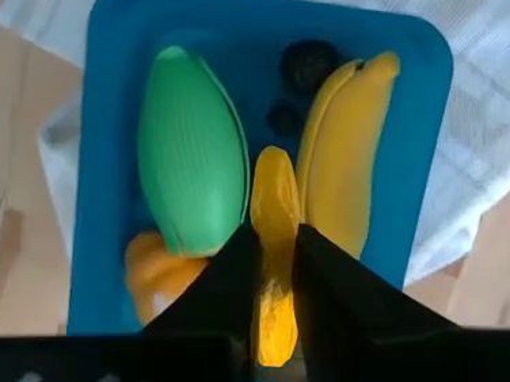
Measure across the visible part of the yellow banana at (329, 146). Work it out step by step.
Actual span ≈ 3.3 cm
Edge pixels: (301, 141), (374, 155)
Apparent span = √((374 - 301)² + (155 - 141)²) = 74 px
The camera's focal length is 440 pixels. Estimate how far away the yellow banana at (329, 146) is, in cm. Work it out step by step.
Distance = focal length · actual span / apparent span = 440 · 3.3 / 74 = 19.6 cm
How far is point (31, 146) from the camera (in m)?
0.248
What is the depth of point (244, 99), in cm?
22.1
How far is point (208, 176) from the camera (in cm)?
18.3
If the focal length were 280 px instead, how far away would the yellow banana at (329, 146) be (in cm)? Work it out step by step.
Distance = focal length · actual span / apparent span = 280 · 3.3 / 74 = 12.5 cm
